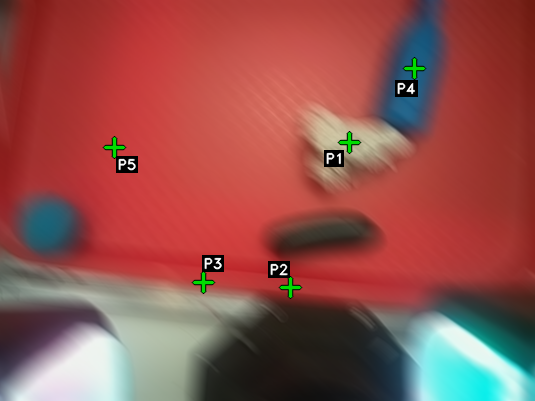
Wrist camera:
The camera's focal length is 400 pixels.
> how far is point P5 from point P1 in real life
0.168 metres
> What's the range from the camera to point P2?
0.275 metres
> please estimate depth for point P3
0.276 metres
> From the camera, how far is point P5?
0.288 metres
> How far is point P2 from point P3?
0.060 metres
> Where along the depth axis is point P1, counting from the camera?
0.256 metres
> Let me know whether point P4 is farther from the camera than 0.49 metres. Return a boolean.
false
